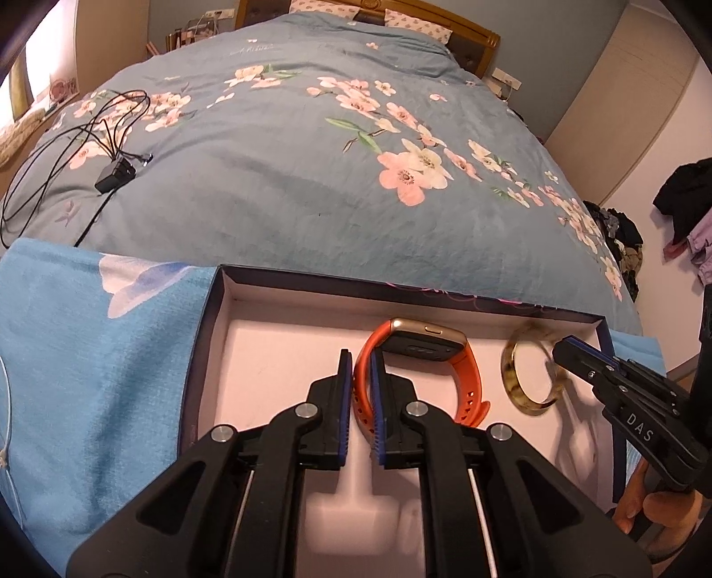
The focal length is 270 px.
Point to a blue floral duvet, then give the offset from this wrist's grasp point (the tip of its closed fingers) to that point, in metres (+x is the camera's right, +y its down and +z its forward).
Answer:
(312, 178), offset (-0.051, -0.152, 0.148)

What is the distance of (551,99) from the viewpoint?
4.690 feet

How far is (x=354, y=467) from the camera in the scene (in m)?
0.11

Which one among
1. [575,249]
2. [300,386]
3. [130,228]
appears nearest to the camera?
[300,386]

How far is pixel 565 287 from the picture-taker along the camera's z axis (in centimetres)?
36.5

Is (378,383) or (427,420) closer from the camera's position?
(427,420)

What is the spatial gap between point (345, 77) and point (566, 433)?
2.245 feet

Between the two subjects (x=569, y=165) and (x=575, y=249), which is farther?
(x=569, y=165)

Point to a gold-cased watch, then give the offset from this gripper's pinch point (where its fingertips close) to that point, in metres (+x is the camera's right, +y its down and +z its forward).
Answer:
[423, 343], offset (0.031, -0.008, -0.002)

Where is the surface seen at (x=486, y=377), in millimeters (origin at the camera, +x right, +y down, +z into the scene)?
(78, 56, 150)

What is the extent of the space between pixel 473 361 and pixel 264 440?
0.11 metres

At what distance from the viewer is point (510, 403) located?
0.473 feet

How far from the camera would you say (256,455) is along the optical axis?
0.203 feet

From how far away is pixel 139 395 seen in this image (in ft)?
0.30

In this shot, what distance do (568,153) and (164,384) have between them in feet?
8.35

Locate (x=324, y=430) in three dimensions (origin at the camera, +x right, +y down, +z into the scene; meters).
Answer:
(-0.010, 0.042, 0.071)

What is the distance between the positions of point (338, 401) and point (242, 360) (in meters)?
0.06

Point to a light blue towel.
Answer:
[89, 356]

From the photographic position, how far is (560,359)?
150 mm

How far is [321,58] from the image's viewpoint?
0.52 metres
